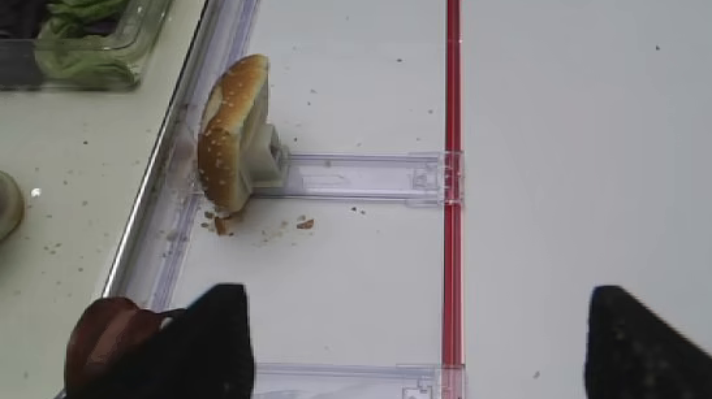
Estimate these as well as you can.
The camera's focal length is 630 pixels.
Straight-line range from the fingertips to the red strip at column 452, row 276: 25.4 cm.
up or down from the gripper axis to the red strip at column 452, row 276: Down.
